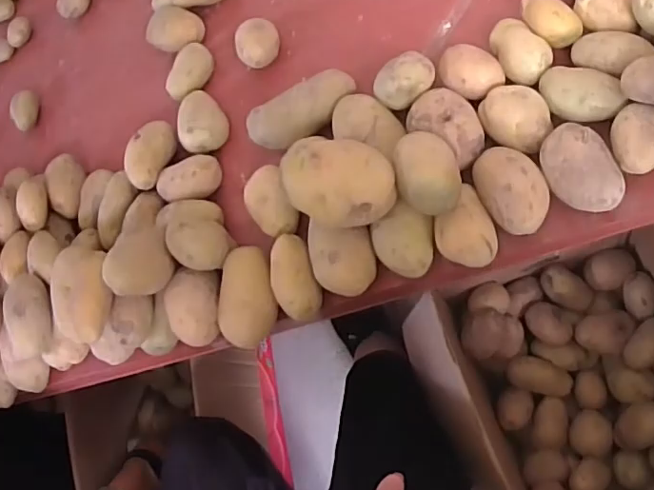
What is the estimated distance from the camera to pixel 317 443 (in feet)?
3.048

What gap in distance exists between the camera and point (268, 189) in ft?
1.766

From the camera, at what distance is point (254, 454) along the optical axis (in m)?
0.611

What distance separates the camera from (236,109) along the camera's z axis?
2.104 feet

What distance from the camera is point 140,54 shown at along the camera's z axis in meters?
0.732

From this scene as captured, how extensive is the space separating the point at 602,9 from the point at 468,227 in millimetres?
247

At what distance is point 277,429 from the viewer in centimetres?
91.8

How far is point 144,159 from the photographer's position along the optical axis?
1.954 ft

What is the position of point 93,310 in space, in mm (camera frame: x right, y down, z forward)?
(-217, 57, 497)

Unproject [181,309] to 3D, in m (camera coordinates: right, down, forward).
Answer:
(-0.136, 0.056, 0.519)

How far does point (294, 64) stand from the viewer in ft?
2.077

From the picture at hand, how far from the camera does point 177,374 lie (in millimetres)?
994

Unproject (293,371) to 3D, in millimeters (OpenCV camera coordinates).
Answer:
(-64, 205, 967)

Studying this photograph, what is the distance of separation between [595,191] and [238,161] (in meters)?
0.366
